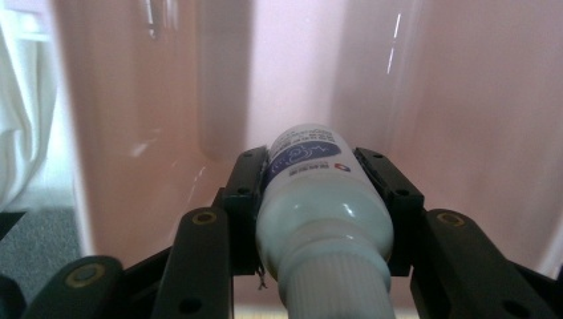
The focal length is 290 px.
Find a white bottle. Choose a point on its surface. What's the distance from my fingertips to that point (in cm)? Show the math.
Where the fingertips would meet: pixel (303, 176), depth ≈ 11.2 cm
White bottle: pixel (325, 226), depth ≈ 6.4 cm
Ahead = object depth - fingertip depth = 6.4 - 11.2 = -4.8 cm
Right of the fingertips ≈ 0.1 cm
Down from the fingertips ≈ 0.8 cm
Distance = √(ahead² + right² + down²) = √((-4.8)² + 0.1² + 0.8²) = 4.9 cm
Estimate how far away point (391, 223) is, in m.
0.072
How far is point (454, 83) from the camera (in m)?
0.201
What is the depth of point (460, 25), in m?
0.188
